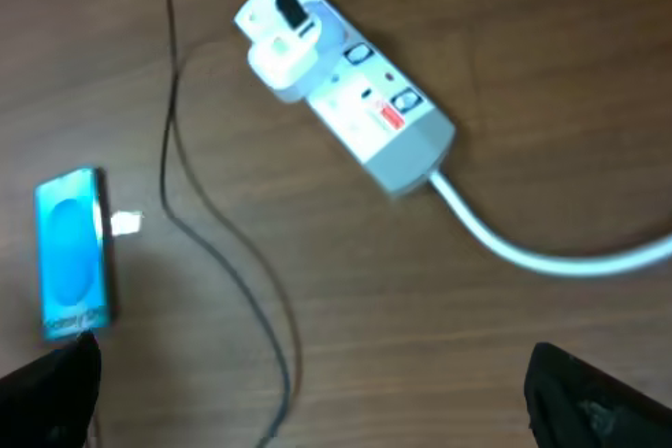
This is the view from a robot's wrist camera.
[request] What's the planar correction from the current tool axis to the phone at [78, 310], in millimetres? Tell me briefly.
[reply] Move 199 mm left and 167 mm down.
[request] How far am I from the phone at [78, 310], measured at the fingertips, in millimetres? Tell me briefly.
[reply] The phone at [78, 310] lies roughly 345 mm from the fingertips.
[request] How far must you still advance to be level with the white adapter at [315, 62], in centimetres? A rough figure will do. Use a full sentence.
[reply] Looking down the gripper's axis, the fingertips are behind the white adapter at [315, 62] by 25 cm.
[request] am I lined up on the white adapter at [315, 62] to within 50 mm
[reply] Yes
